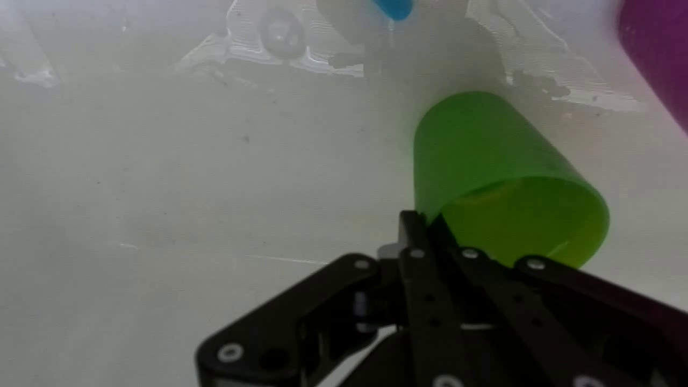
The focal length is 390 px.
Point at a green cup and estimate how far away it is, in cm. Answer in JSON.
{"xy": [478, 145], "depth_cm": 16.3}
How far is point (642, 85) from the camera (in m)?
0.20
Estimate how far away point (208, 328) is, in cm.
27.1
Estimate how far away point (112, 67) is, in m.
0.20
